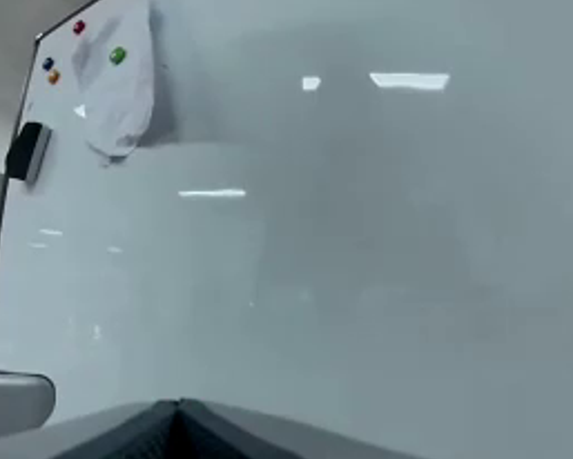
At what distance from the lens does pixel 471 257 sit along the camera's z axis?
28.5 cm

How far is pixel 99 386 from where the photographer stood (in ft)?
1.204

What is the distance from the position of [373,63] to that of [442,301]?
9.27 inches

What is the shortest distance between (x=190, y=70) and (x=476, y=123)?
1.095ft

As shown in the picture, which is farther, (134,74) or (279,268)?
(134,74)

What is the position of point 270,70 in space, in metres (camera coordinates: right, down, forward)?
(-0.011, -0.182, 0.372)

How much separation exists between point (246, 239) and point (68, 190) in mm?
321

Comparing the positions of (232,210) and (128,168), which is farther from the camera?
(128,168)

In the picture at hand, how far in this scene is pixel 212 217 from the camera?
1.188 feet

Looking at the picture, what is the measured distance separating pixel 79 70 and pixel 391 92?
0.502 meters

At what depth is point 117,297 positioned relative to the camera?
0.383m

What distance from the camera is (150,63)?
40.2 centimetres

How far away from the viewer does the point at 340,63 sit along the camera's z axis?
0.349 meters

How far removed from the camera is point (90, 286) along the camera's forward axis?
1.310 ft

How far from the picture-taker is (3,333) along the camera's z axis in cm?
45.1

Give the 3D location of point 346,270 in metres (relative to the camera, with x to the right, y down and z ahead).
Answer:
(0.055, 0.037, 0.313)

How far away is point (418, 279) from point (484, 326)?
6.8 cm

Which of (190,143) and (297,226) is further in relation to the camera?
(190,143)

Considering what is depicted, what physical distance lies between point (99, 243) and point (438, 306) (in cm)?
40.1

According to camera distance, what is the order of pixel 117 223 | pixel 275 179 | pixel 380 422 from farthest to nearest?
pixel 117 223 → pixel 275 179 → pixel 380 422

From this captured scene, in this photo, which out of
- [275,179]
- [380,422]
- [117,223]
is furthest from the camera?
[117,223]

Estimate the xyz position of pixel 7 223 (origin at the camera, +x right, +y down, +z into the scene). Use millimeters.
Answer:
(-522, -14, 493)

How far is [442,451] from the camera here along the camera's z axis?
0.260m
